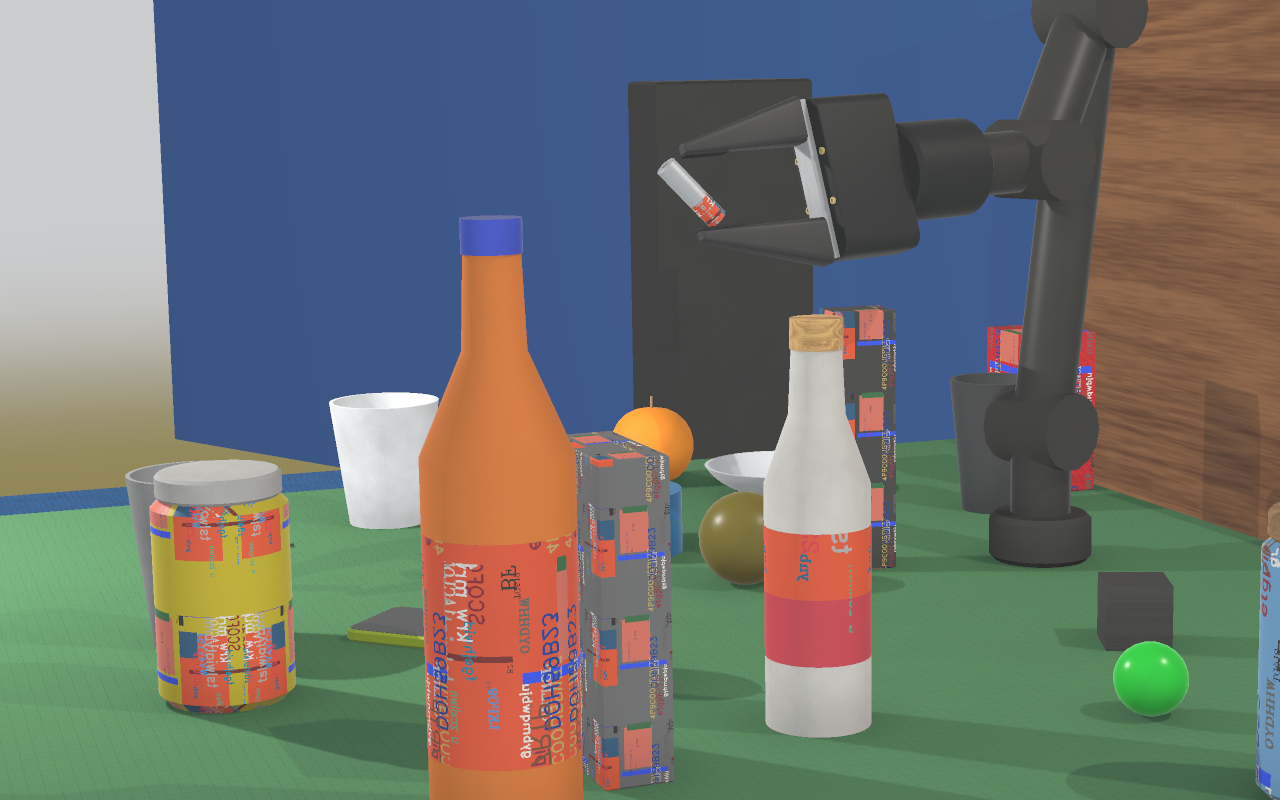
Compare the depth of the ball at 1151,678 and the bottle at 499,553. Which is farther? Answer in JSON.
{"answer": "ball"}

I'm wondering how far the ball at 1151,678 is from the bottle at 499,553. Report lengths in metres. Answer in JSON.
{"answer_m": 0.41}

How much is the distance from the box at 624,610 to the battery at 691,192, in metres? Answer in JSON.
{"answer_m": 0.37}

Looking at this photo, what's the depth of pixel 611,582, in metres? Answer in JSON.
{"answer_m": 1.14}

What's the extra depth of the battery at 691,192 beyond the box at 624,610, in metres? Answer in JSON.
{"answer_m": 0.28}

